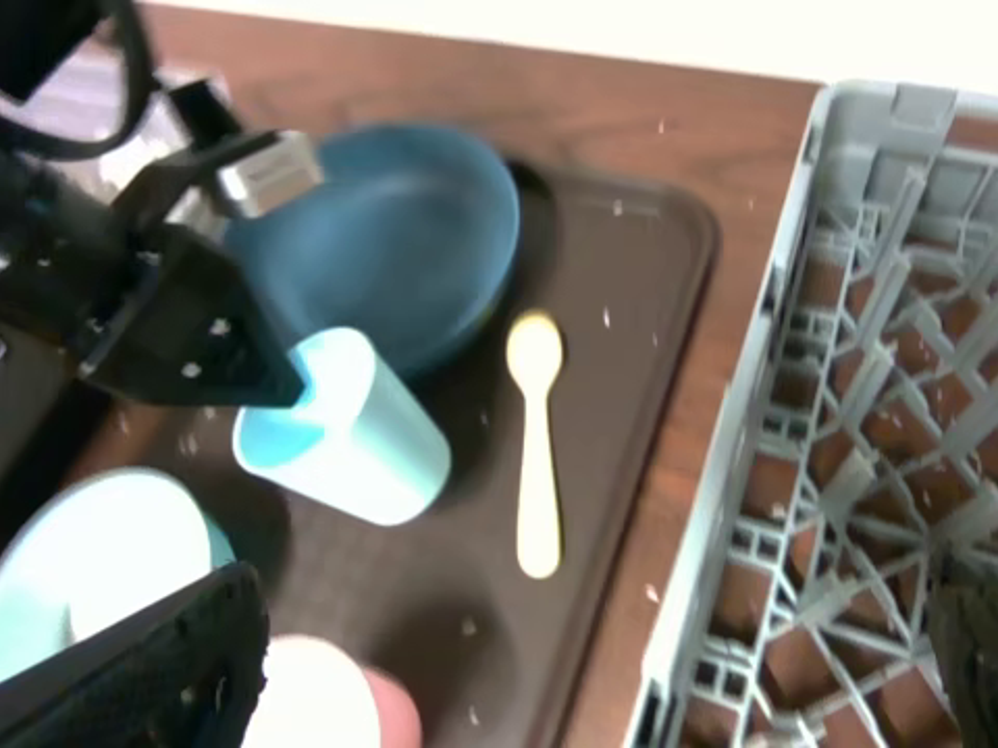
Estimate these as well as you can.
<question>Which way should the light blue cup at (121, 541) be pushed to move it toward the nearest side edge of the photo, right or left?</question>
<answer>left</answer>
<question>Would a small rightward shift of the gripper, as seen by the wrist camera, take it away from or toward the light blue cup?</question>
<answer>away from</answer>
